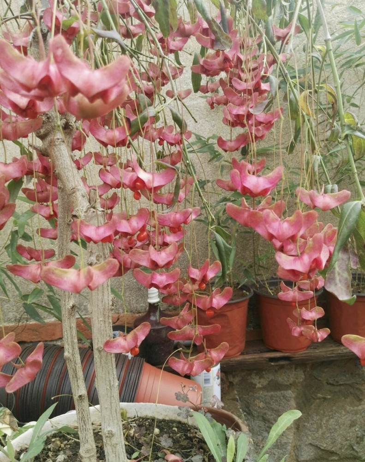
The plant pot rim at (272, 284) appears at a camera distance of 1.72 metres.
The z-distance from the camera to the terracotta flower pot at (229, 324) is 1.54 metres.
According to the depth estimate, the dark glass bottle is 1.51 metres from the camera.
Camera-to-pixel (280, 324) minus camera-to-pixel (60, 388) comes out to 0.27 metres.
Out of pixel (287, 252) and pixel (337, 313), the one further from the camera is pixel (337, 313).
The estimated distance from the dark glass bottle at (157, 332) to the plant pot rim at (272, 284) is 0.40 metres.
